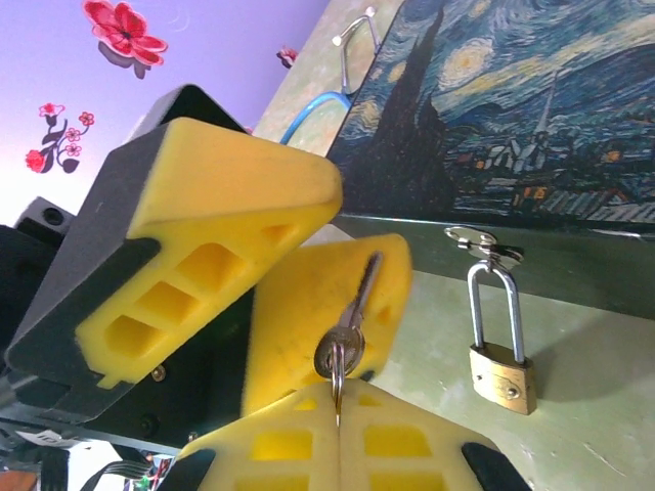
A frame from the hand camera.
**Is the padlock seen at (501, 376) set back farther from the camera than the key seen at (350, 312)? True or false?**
True.

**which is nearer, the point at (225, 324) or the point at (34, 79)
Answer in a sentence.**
The point at (225, 324) and the point at (34, 79) differ in depth, and the closer of them is the point at (225, 324).

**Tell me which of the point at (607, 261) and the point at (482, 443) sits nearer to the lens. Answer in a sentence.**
Comparing the point at (607, 261) with the point at (482, 443), the nearer to the camera is the point at (482, 443).

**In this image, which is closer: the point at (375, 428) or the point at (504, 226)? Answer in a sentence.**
When the point at (375, 428) and the point at (504, 226) are compared by distance to the camera, the closer is the point at (375, 428).

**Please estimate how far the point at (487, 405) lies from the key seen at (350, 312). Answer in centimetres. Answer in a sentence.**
Between the point at (487, 405) and the key seen at (350, 312), the distance is 14.4 cm.

